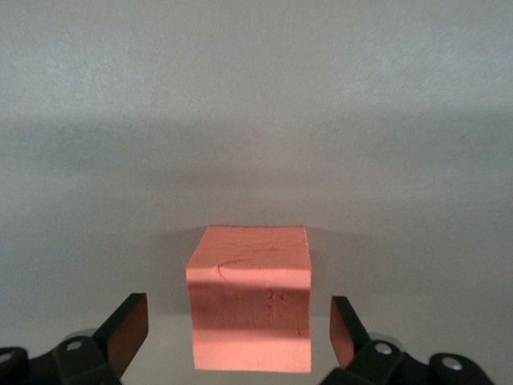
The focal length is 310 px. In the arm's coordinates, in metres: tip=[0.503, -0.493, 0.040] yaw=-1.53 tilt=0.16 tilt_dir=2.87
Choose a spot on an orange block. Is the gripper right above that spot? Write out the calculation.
Orange block: at (249, 309)
Spot straight below the gripper: (239, 313)
Gap right in the image ≈ 0.006 m
Gap up in the image ≈ 0.012 m
Image right, in the arm's axes = (cos(yaw), sin(yaw)) = (cos(-1.53), sin(-1.53)) = (0.041, -0.999)
Image up, in the arm's axes = (-sin(yaw), cos(yaw)) = (0.999, 0.041)
Move = gap right × image right + gap up × image up = 0.006 × (0.041, -0.999) + 0.012 × (0.999, 0.041) = (0.012, -0.006) m
Goal = tip + move = (0.503, -0.493) + (0.012, -0.006) = (0.515, -0.499) m
Distance to move = √(0.012² + (-0.006)²) = 0.013 m
Lined up (within 0.02 m)? 0.013 < 0.02, so yes
